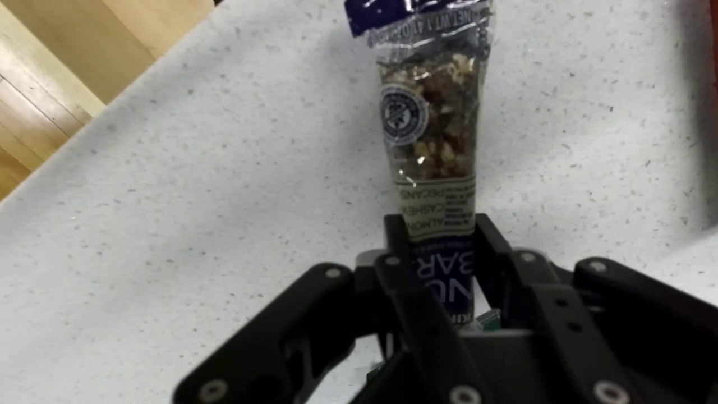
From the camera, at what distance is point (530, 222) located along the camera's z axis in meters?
0.208

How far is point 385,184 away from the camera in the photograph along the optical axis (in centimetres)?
19.9

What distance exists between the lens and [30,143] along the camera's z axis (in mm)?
1110

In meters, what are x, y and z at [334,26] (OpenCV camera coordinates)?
(-0.011, -0.069, 0.165)

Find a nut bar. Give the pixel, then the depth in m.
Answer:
(434,145), 0.136 m

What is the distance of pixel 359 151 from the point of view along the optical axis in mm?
191

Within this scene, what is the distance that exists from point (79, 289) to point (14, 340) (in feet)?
0.223

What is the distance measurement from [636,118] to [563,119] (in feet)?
0.105

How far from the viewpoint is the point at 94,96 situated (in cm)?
24.5

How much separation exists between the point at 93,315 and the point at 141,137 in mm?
125

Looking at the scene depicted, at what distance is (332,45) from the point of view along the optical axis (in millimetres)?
168

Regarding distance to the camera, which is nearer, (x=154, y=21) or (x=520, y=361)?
(x=520, y=361)

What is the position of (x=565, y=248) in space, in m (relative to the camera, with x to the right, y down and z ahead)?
(0.107, 0.027, 0.215)

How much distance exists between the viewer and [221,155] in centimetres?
19.2

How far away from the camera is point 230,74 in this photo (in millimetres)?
175

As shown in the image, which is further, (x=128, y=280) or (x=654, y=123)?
(x=128, y=280)

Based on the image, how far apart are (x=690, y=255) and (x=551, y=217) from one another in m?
0.081
